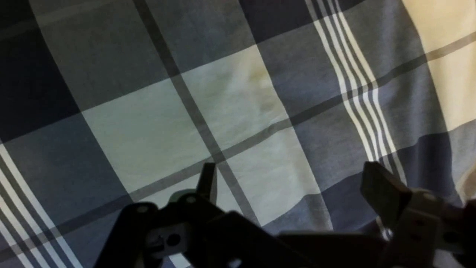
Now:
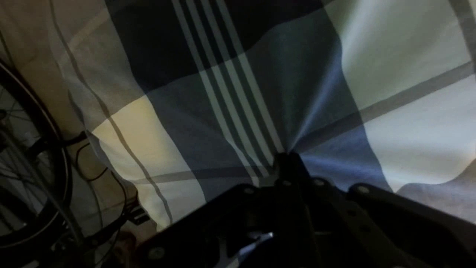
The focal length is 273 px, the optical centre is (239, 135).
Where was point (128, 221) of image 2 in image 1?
out of view
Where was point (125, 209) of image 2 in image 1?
out of view
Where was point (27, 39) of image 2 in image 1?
out of view
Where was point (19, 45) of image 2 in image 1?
out of view
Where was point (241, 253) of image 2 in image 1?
on the gripper
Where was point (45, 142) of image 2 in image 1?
out of view
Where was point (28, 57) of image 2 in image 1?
out of view
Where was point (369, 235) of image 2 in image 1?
on the gripper
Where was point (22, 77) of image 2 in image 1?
out of view
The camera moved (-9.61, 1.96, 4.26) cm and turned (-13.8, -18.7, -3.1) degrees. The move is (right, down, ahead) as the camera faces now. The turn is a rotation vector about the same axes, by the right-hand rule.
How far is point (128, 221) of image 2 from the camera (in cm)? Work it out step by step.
Match in image 1: out of view, so can't triangulate
Depth ~ 107.6 cm
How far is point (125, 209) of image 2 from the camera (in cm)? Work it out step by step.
Match in image 1: out of view, so can't triangulate
Depth ~ 106.7 cm
